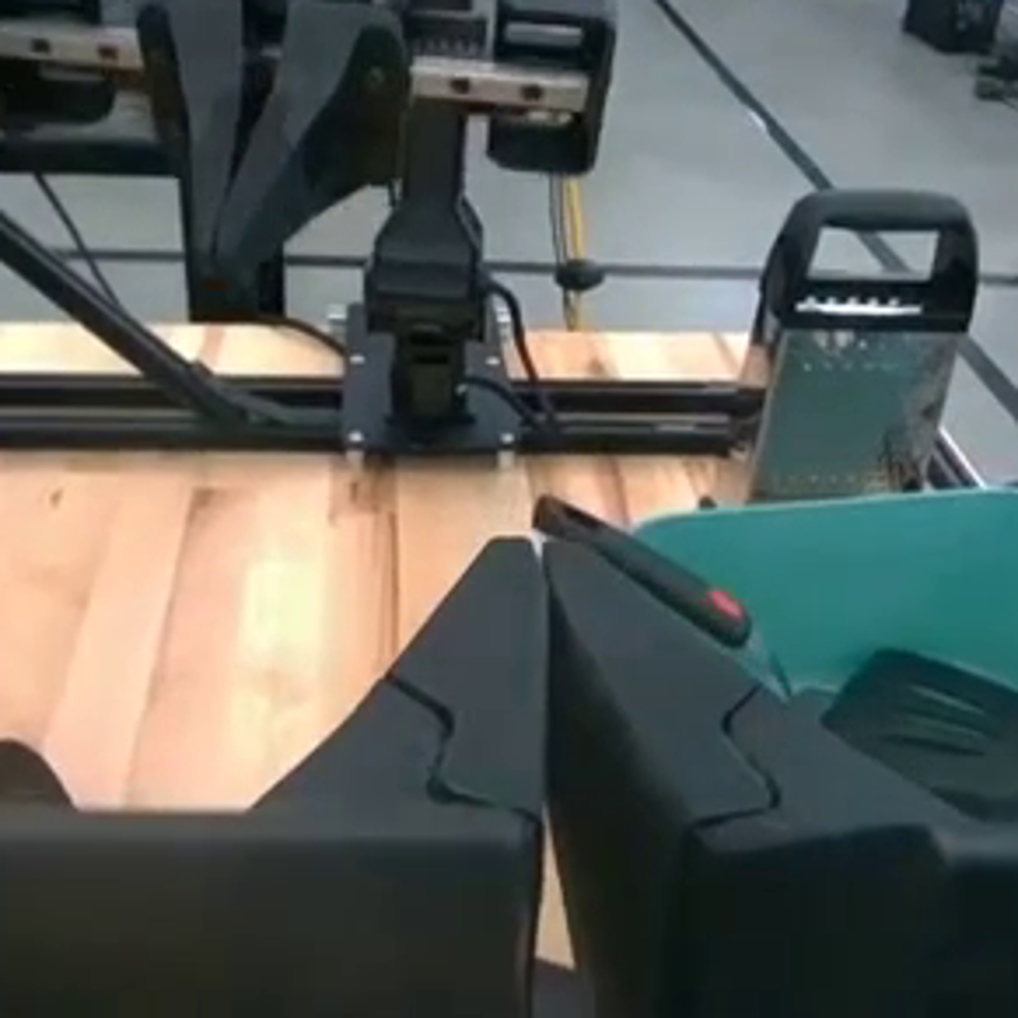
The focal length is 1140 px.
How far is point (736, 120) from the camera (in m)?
4.368
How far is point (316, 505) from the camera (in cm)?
77.0
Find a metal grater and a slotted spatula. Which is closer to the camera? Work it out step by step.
Metal grater: pixel (855, 334), depth ≈ 65.2 cm
Slotted spatula: pixel (932, 718), depth ≈ 56.2 cm
Depths: 56.2 < 65.2
Closer to the camera: slotted spatula
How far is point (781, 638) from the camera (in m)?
0.606
